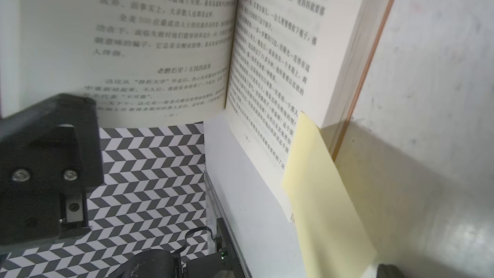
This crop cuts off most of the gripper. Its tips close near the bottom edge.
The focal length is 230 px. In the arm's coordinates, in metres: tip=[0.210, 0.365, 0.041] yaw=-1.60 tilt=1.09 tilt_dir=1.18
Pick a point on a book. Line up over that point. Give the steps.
Book: pixel (180, 22)
Where the gripper would land: (282, 274)
Gap right in the image ≈ -0.088 m
Gap up in the image ≈ 0.109 m
Image right, in the arm's axes = (cos(yaw), sin(yaw)) = (cos(-1.60), sin(-1.60)) = (-0.029, -1.000)
Image up, in the arm's axes = (-sin(yaw), cos(yaw)) = (1.000, -0.029)
Move = gap right × image right + gap up × image up = -0.088 × (-0.029, -1.000) + 0.109 × (1.000, -0.029) = (0.112, 0.085) m
Target = tip + move = (0.210, 0.365) + (0.112, 0.085) = (0.322, 0.450) m
Length of the move = √(0.112² + 0.085²) = 0.141 m
Lined up already (within 0.02 m)? 0.141 ≥ 0.02, so no
